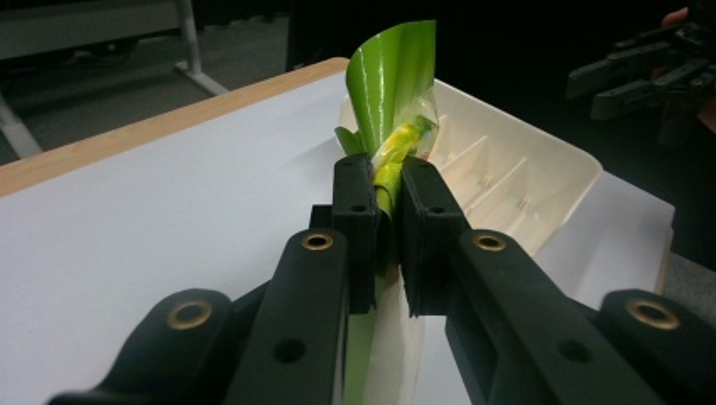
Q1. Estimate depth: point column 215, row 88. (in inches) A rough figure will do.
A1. 68 inches

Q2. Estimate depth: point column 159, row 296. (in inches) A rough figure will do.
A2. 11 inches

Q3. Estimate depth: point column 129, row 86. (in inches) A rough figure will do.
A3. 68 inches

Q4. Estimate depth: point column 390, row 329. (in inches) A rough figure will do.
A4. 4 inches

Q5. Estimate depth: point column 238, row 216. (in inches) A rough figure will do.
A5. 14 inches

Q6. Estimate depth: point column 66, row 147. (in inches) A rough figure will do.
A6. 17 inches

